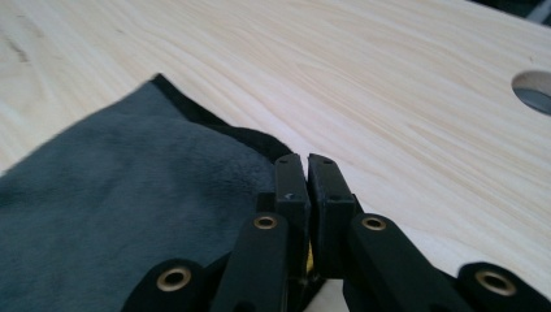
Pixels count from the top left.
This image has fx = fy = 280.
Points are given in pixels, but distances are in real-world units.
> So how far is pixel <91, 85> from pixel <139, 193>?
Approx. 12.6 centimetres
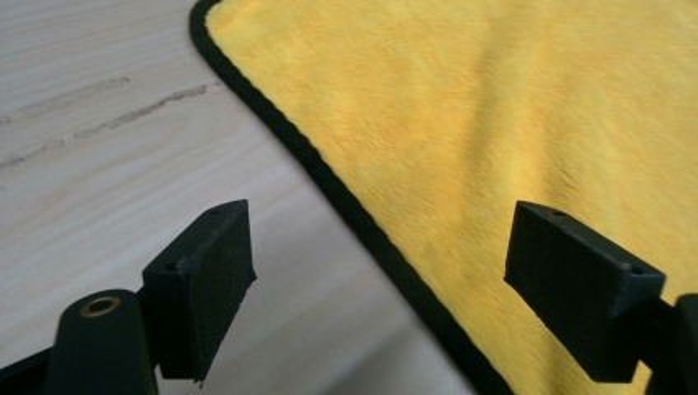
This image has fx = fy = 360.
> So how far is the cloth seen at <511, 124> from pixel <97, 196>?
Approx. 20.1 centimetres
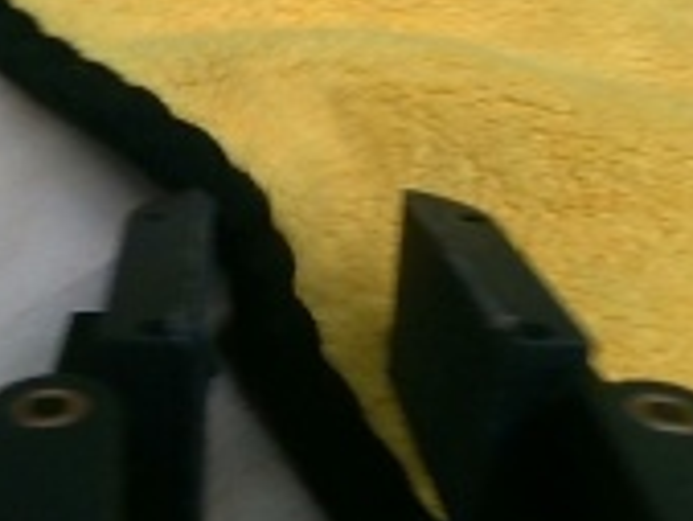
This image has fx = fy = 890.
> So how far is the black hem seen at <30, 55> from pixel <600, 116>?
Approx. 8.8 centimetres
